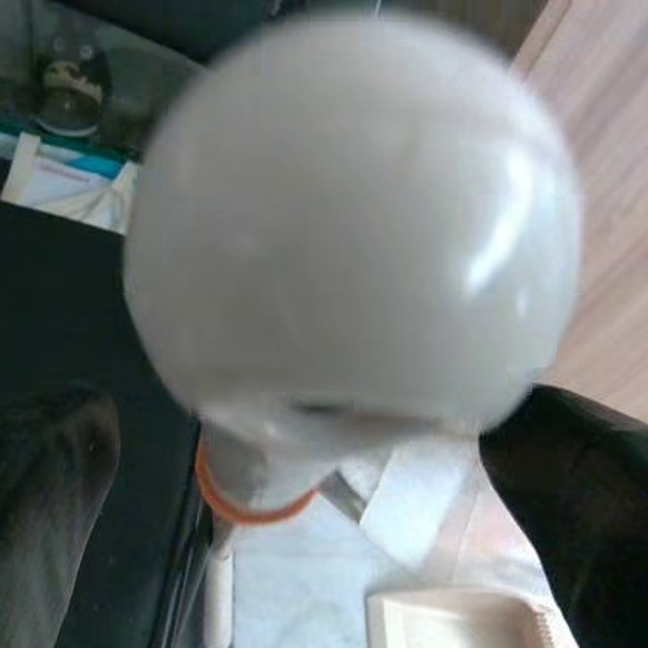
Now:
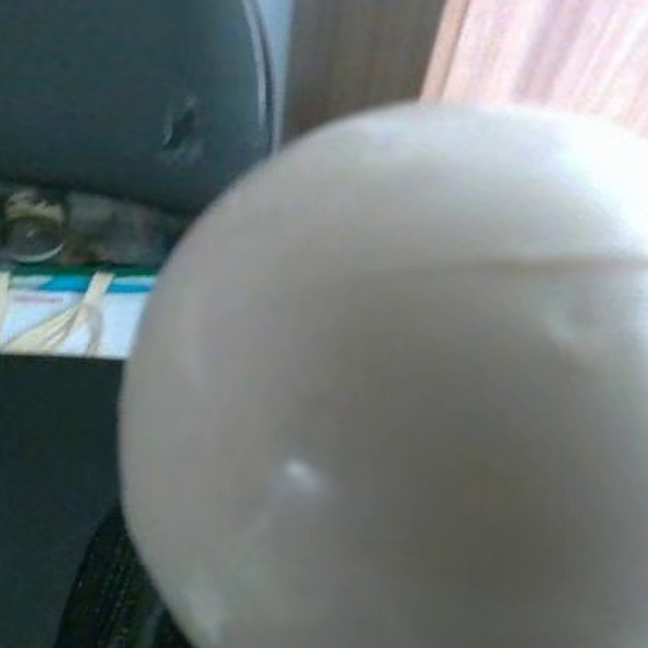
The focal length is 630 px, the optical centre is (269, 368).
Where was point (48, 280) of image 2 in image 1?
[78, 156]
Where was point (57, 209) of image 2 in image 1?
[98, 89]
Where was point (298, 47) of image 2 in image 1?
out of view
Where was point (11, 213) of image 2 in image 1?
[50, 80]
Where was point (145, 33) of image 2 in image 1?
out of view
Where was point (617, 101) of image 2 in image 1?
out of view
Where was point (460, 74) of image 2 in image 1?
[565, 32]
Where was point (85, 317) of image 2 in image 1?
[110, 201]
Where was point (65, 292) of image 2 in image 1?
[93, 173]
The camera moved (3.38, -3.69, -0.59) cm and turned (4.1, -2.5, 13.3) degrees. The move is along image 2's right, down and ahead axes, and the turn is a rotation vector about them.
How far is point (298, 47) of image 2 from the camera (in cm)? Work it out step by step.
In image 1: out of view, so can't triangulate
Depth by eye ≈ 89.2 cm
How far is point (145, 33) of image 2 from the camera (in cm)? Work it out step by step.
In image 1: out of view, so can't triangulate
Depth by eye ≈ 34.1 cm
